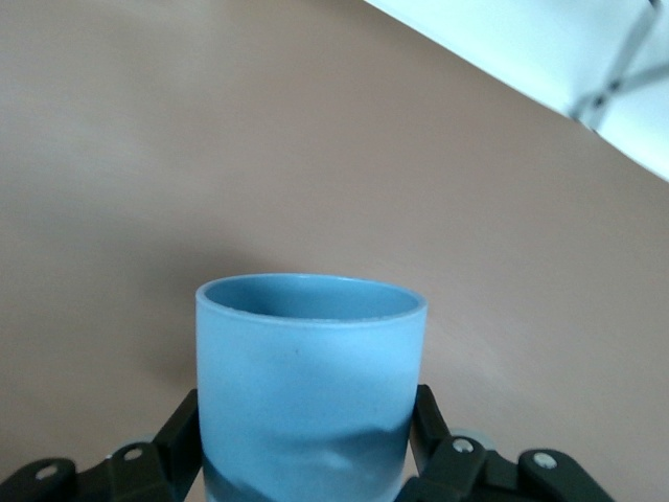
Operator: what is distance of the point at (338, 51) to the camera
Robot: In camera coordinates, the point at (338, 51) has a depth of 35.2 centimetres.
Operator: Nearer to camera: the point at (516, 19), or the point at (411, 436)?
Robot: In the depth comparison of the point at (516, 19) and the point at (411, 436), the closer one is the point at (411, 436).
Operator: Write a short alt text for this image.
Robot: A light blue cup sits between the black fingers of a gripper against a plain beige-grey background.
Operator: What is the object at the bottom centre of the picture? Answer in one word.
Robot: Cup
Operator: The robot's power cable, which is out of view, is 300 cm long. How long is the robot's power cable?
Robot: 300 cm
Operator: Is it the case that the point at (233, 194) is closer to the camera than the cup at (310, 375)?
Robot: no
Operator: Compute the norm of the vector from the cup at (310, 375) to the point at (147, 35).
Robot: The segment joining the cup at (310, 375) and the point at (147, 35) has a length of 35.8 centimetres.
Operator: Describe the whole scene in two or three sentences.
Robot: A plain light blue cup is between two black gripper fingers that come in from the lower left and lower right. Behind it is a smooth beige-grey surface with soft shading. A bright, pale bluish area with blurry dark lines fills the top right corner.
